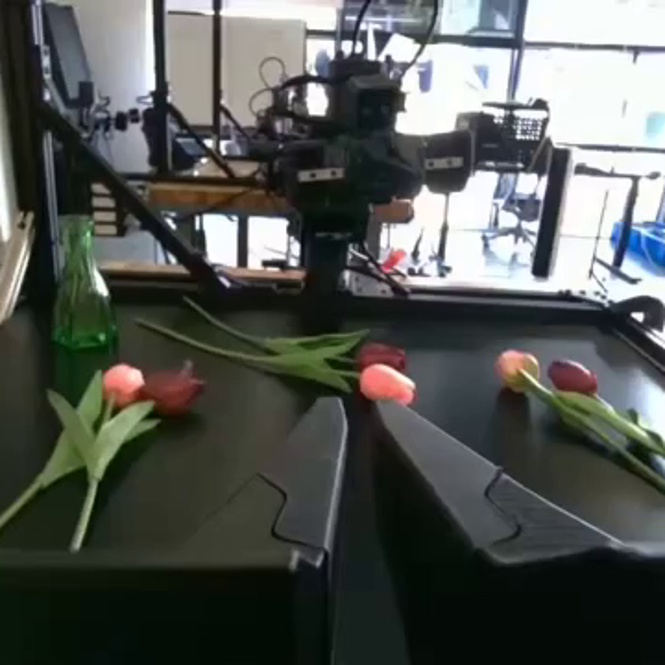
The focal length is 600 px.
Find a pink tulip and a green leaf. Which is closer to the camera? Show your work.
Pink tulip: pixel (386, 385), depth ≈ 47.4 cm
Green leaf: pixel (76, 425), depth ≈ 42.5 cm
Comparison: 42.5 < 47.4
Answer: green leaf
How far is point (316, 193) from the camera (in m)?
0.571
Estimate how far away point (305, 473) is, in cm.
7.3
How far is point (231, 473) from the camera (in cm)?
40.9
